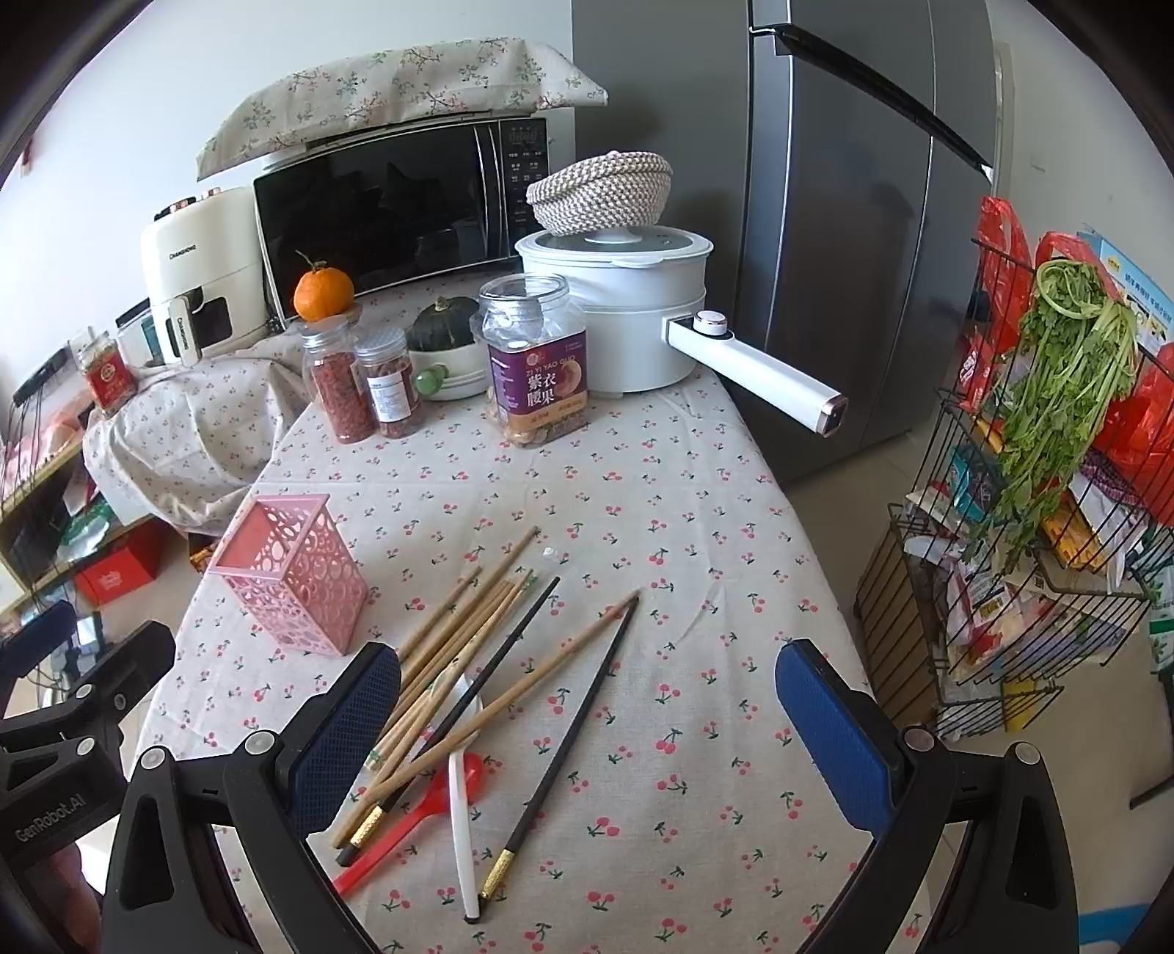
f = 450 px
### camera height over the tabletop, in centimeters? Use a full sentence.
The lens's height over the tabletop is 27.3 centimetres.

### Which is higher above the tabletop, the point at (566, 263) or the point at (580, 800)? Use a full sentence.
Of the point at (566, 263) and the point at (580, 800), the point at (566, 263) is higher.

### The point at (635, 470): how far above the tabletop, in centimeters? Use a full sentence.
The point at (635, 470) is 0.0 centimetres above the tabletop.

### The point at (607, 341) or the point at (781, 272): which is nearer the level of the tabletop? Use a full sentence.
The one that's lower is the point at (607, 341).

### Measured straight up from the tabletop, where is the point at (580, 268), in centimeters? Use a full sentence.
The point at (580, 268) is 17.0 centimetres above the tabletop.

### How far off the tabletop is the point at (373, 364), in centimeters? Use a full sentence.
The point at (373, 364) is 10.3 centimetres above the tabletop.

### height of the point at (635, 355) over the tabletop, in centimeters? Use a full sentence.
Relative to the tabletop, the height of the point at (635, 355) is 6.7 centimetres.

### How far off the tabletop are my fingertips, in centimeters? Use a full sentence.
The fingertips are 15.7 centimetres off the tabletop.

